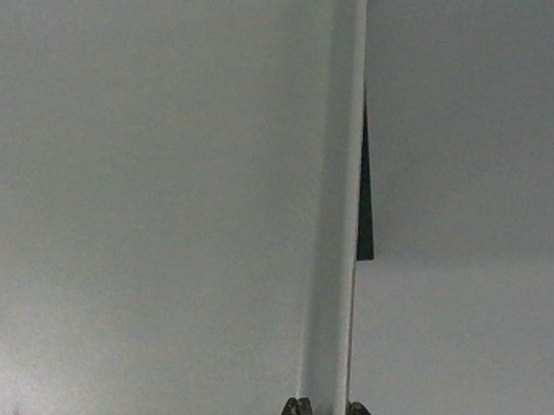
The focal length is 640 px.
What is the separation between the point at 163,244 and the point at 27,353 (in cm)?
3.3

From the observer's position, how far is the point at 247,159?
0.426 feet

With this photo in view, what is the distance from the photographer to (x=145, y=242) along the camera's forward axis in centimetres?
12.4

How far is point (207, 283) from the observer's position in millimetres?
117

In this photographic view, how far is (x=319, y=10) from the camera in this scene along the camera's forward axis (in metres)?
0.16

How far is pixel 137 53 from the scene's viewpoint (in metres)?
0.15

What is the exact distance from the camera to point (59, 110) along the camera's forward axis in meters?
0.14

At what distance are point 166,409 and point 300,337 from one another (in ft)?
0.09

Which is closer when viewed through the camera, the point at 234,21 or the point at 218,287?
the point at 218,287

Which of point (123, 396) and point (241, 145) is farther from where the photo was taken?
point (241, 145)

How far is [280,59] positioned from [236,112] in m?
0.02

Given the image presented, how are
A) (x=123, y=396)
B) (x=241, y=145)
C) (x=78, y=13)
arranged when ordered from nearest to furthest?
(x=123, y=396)
(x=241, y=145)
(x=78, y=13)

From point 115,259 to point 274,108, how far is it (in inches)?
1.82

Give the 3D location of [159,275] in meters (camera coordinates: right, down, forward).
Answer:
(-0.022, 0.013, 0.120)

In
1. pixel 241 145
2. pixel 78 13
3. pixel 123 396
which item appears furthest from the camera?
pixel 78 13

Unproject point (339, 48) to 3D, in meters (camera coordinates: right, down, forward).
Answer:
(0.014, -0.036, 0.152)

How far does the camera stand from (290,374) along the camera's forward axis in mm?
113

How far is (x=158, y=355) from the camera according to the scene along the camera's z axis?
0.366ft

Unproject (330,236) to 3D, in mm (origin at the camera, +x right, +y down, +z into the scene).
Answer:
(10, 6, 124)

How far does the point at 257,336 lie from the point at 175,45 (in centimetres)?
7.1

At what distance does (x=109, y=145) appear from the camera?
0.14 meters

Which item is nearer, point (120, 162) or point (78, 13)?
point (120, 162)
